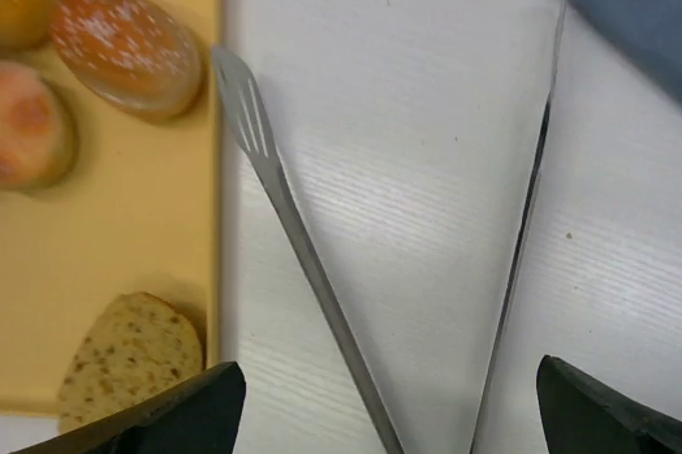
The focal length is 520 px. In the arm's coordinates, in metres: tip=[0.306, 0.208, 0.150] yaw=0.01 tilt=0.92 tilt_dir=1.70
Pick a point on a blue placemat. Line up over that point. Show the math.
Blue placemat: at (672, 31)
Spot straight below the gripper: (437, 350)
Error right in the image ≈ 0.117 m
Error up in the image ≈ 0.151 m
Image right, in the arm's axes = (cos(yaw), sin(yaw)) = (cos(0.01), sin(0.01)) = (1.000, 0.010)
Image up, in the arm's axes = (-sin(yaw), cos(yaw)) = (-0.010, 1.000)
Move = error right × image right + error up × image up = 0.117 × (1.000, 0.010) + 0.151 × (-0.010, 1.000) = (0.115, 0.152) m
Target = tip + move = (0.306, 0.208) + (0.115, 0.152) = (0.421, 0.360) m
Distance to move = √(0.115² + 0.152²) = 0.191 m
Lined up before the move (within 0.02 m)? 0.191 ≥ 0.02, so no
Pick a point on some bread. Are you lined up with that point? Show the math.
Bread: at (139, 347)
Spot straight below the gripper: (437, 350)
Error right in the image ≈ -0.151 m
Error up in the image ≈ 0.004 m
Image right, in the arm's axes = (cos(yaw), sin(yaw)) = (cos(0.01), sin(0.01)) = (1.000, 0.010)
Image up, in the arm's axes = (-sin(yaw), cos(yaw)) = (-0.010, 1.000)
Move = error right × image right + error up × image up = -0.151 × (1.000, 0.010) + 0.004 × (-0.010, 1.000) = (-0.151, 0.002) m
Target = tip + move = (0.306, 0.208) + (-0.151, 0.002) = (0.155, 0.210) m
Distance to move = √((-0.151)² + 0.002²) = 0.151 m
Lined up (within 0.02 m)? 0.151 ≥ 0.02, so no
